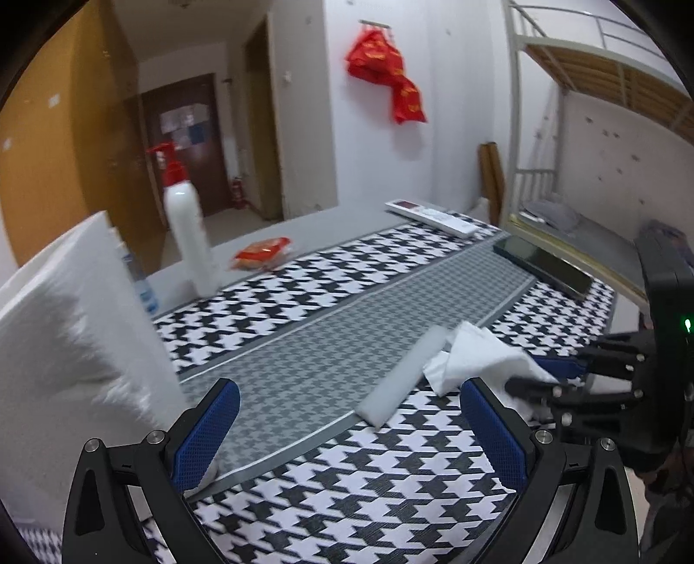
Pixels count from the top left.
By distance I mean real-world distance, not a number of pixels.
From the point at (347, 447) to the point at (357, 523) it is 0.054 m.
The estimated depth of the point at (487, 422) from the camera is 0.083 m.
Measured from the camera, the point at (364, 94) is 1.082 m away.
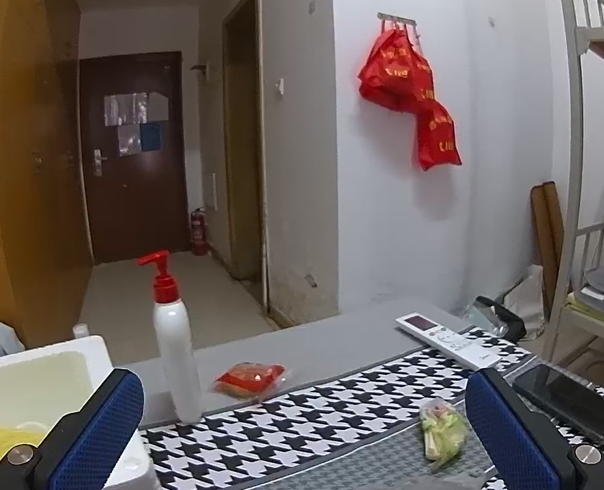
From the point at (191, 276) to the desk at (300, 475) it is 2.974 m.
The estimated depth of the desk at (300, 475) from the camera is 0.333 m.
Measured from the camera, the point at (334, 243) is 1.561 m away.
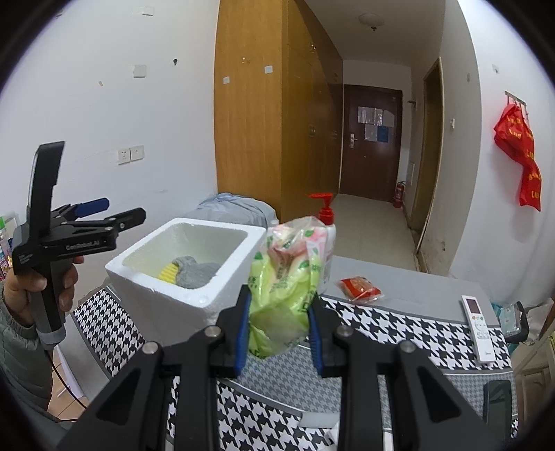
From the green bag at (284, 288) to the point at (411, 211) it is 2.918 m.
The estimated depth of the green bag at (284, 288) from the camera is 0.102 m.
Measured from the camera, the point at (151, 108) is 0.948 m away.
